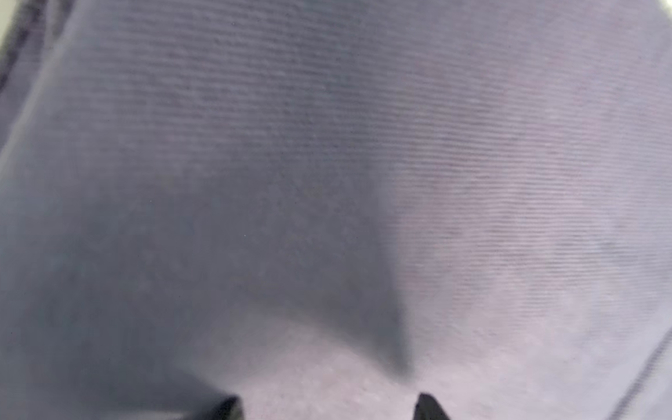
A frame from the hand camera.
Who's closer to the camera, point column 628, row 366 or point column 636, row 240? point column 636, row 240
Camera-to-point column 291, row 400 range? 11.0 centimeters
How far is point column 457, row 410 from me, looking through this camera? 13.3 centimeters
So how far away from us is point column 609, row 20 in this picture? 10.6 centimeters
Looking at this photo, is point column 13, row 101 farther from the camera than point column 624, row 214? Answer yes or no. no
